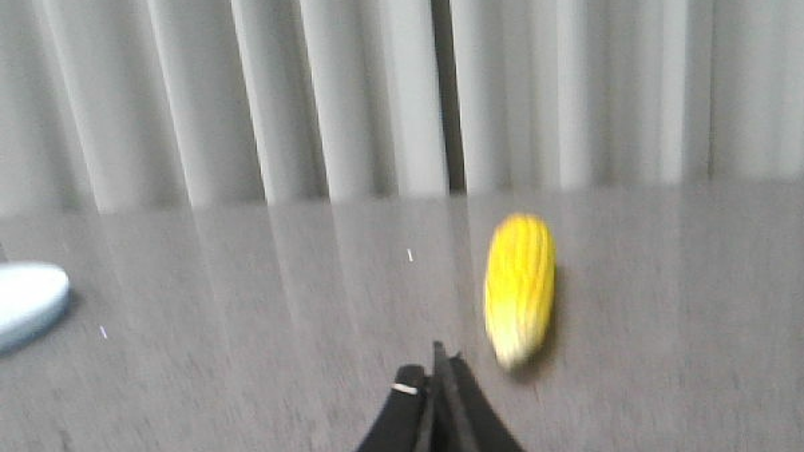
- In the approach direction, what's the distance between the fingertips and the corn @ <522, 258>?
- 33.4 cm
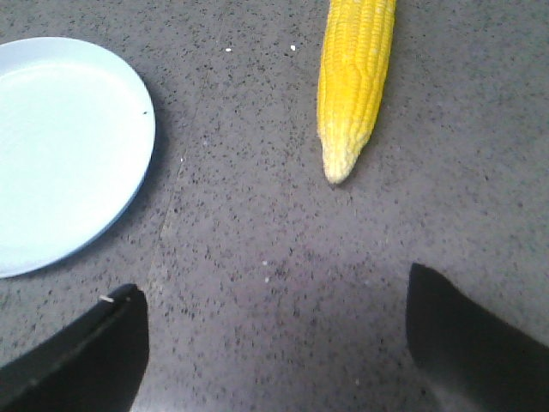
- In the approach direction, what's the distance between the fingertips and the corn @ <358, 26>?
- 22.6 cm
